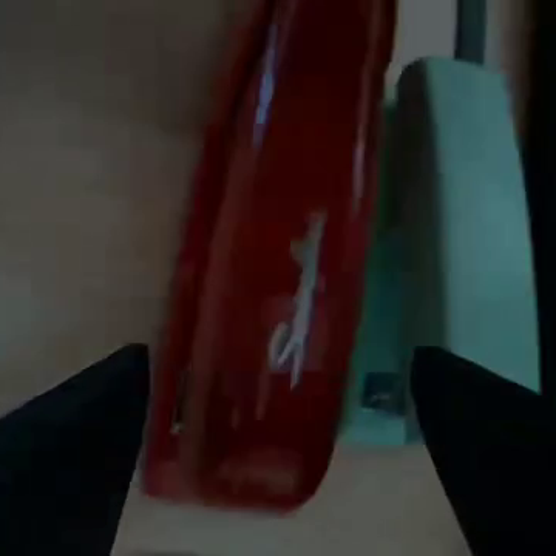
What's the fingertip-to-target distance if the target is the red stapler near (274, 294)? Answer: 0.6 in.
